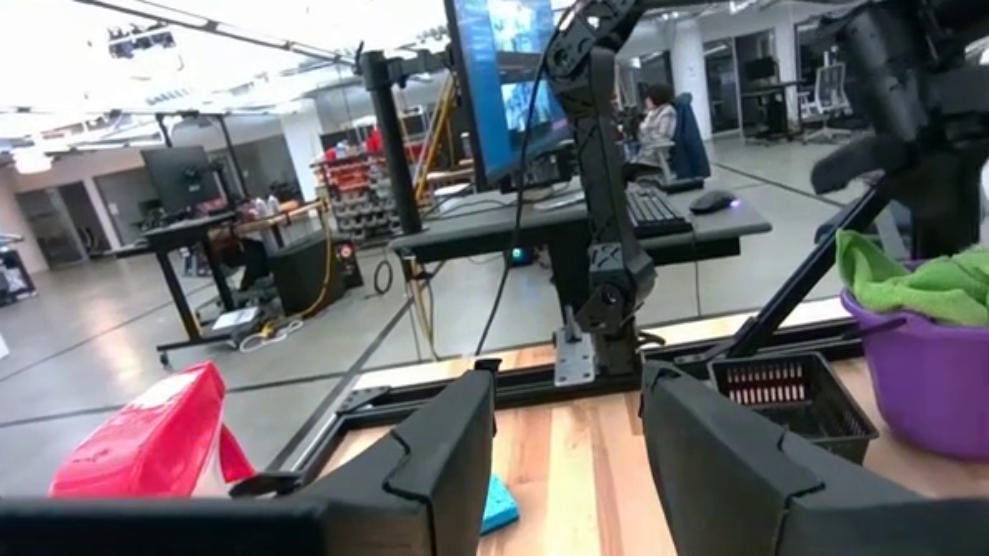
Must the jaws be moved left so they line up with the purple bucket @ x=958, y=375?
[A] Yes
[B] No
B

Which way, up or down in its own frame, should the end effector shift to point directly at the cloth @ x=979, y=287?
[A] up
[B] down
B

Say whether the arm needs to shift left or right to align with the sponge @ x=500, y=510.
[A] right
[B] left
B

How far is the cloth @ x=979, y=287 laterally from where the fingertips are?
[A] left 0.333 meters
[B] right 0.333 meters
B

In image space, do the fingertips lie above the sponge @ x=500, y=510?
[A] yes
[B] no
A

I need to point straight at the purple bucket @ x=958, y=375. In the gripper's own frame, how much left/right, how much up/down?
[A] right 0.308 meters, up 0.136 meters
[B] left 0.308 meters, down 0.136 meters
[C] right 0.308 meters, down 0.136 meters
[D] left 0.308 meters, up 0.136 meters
C

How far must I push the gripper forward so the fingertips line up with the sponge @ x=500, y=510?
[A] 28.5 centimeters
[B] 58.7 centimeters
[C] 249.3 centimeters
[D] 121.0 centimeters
A

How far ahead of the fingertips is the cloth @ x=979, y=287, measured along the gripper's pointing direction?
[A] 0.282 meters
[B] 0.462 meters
A

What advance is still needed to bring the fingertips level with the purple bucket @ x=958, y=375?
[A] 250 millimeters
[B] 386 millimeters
A

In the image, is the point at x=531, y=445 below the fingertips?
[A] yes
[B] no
A

